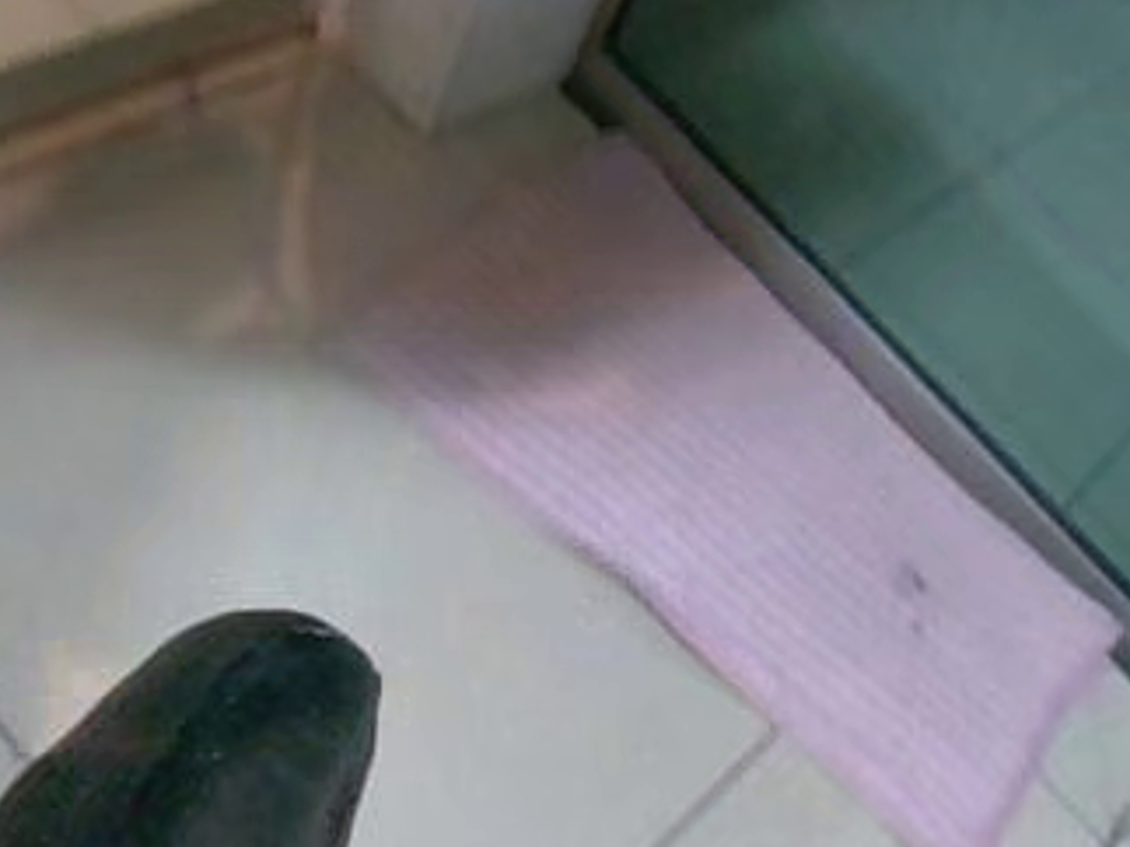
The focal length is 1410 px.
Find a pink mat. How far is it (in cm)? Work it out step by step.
Position in the image: (743, 502)
Edges: (467, 232), (1040, 755)
Apparent size = sqrt((1040 - 467)^2 + (755 - 232)^2) = 776 px
Real size: about 54.5 cm
Distance from the camera = focal length * real size / apparent size = 1410 * 54.5 / 776 = 99.0 cm
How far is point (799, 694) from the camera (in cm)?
93.9
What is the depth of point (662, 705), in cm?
89.2
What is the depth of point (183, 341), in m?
0.860
